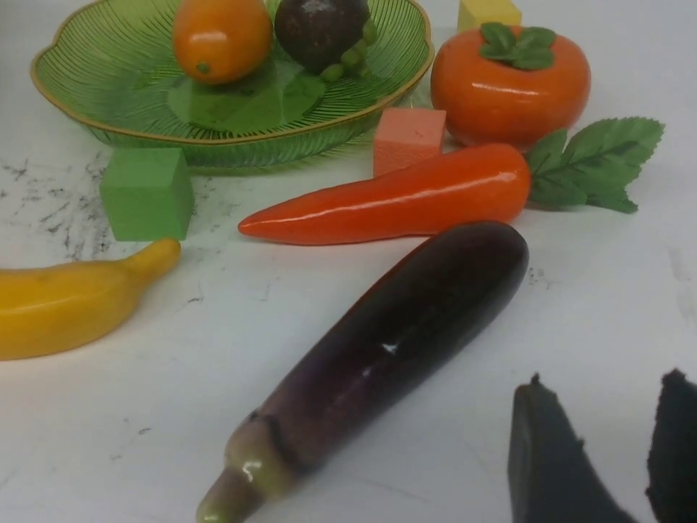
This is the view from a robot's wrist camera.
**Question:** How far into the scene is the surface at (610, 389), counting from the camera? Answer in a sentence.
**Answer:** The distance between the lens and the surface at (610, 389) is 26.5 centimeters.

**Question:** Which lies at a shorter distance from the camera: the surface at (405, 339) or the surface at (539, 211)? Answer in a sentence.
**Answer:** In this photo, of the surface at (405, 339) and the surface at (539, 211), the one closer to the camera is the surface at (405, 339).

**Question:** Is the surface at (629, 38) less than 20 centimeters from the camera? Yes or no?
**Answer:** no

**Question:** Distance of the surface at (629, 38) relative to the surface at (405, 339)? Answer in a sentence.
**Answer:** The straight-line distance between the surface at (405, 339) and the surface at (629, 38) is 38.0 centimeters.

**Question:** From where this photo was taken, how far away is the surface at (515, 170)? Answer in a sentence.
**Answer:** Relative to the camera, the surface at (515, 170) sits at a depth of 31.3 centimeters.

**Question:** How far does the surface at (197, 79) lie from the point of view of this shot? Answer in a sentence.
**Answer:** Seen from the camera, the surface at (197, 79) lies at a depth of 43.3 centimeters.

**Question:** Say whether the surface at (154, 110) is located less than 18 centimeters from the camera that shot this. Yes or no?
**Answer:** no

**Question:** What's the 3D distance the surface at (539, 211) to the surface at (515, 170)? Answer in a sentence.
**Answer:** From the surface at (539, 211) to the surface at (515, 170) it is 4.7 centimeters.

